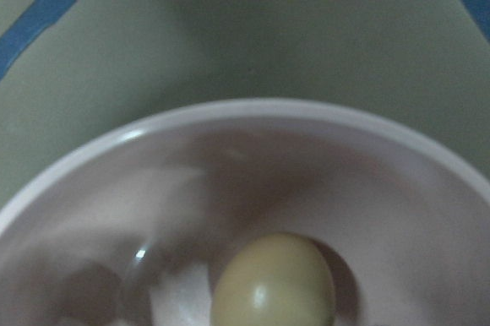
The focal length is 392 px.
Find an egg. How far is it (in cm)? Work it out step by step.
Pixel: (272, 312)
Edges: (210, 314), (334, 314)
Size in pixels = 334 − 210 = 124 px
True size ≈ 4.2 cm
Depth = focal length × true size / size in pixels = 392 × 4.2 / 124 = 13.3 cm
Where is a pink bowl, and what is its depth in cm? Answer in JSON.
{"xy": [76, 177], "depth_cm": 13.6}
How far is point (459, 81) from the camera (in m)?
0.148
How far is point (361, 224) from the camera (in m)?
0.149
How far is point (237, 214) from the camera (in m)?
0.151
